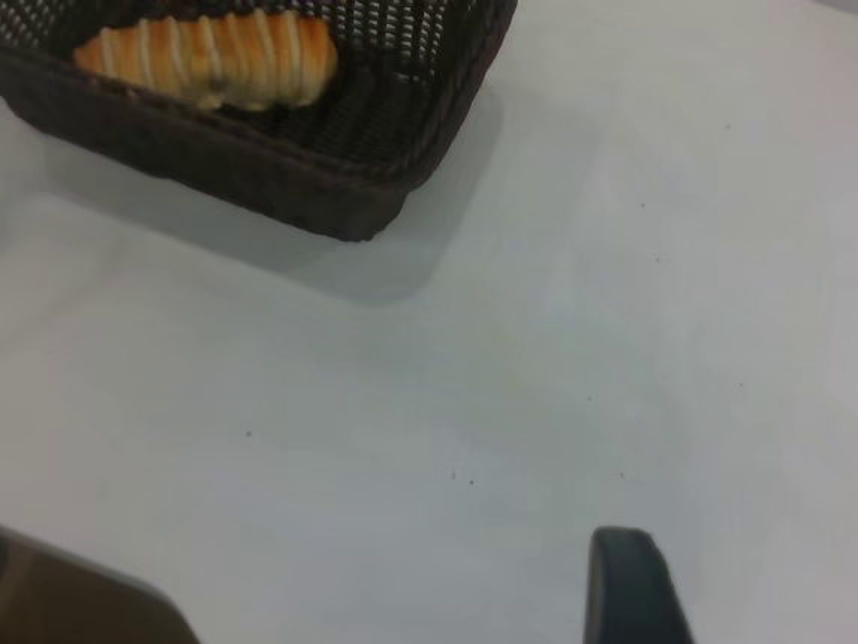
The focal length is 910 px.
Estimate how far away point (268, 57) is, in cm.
53.6
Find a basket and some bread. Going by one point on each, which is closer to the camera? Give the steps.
Basket: at (328, 163), depth ~ 44.0 cm
Bread: at (205, 57), depth ~ 52.4 cm
Compare the depths: 44.0 < 52.4
Closer: basket
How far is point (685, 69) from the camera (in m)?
0.639
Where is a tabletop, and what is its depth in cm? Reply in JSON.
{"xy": [472, 483], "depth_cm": 46.7}
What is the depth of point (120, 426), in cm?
46.9
